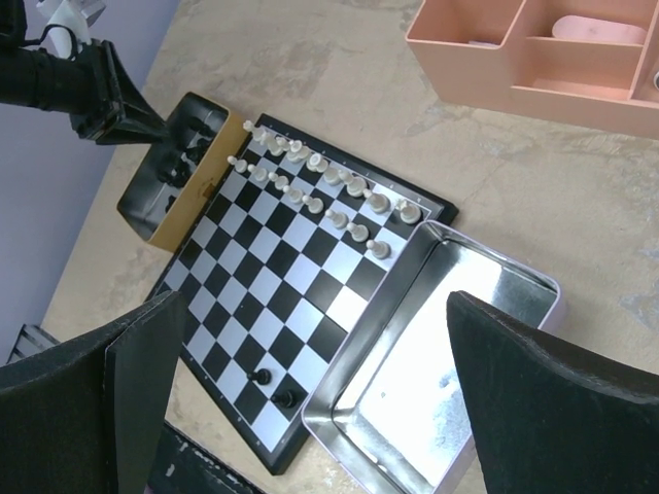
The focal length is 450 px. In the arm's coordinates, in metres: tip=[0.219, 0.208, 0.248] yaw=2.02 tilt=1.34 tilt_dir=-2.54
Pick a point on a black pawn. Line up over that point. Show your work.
Black pawn: at (261, 376)
Where the gripper would land: (490, 376)
Error right in the image ~ -0.204 m
Error up in the image ~ 0.014 m
Image right, in the arm's axes = (cos(yaw), sin(yaw)) = (cos(2.02), sin(2.02)) = (-0.434, 0.901)
Image up, in the arm's axes = (-sin(yaw), cos(yaw)) = (-0.901, -0.434)
Move = error right * image right + error up * image up = -0.204 * (-0.434, 0.901) + 0.014 * (-0.901, -0.434) = (0.076, -0.190) m
New position = tip + move = (0.219, 0.208) + (0.076, -0.190) = (0.295, 0.018) m
Length of the move = sqrt(0.076**2 + (-0.190)**2) = 0.205 m
Already lined up (within 0.02 m)? 0.205 >= 0.02, so no
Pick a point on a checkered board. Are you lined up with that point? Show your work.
Checkered board: at (276, 278)
Where the gripper would land: (490, 376)
Error right in the image ~ -0.190 m
Error up in the image ~ 0.110 m
Image right, in the arm's axes = (cos(yaw), sin(yaw)) = (cos(2.02), sin(2.02)) = (-0.434, 0.901)
Image up, in the arm's axes = (-sin(yaw), cos(yaw)) = (-0.901, -0.434)
Move = error right * image right + error up * image up = -0.190 * (-0.434, 0.901) + 0.110 * (-0.901, -0.434) = (-0.017, -0.219) m
New position = tip + move = (0.219, 0.208) + (-0.017, -0.219) = (0.202, -0.011) m
Length of the move = sqrt((-0.017)**2 + (-0.219)**2) = 0.220 m
Lined up (within 0.02 m)? 0.220 >= 0.02, so no
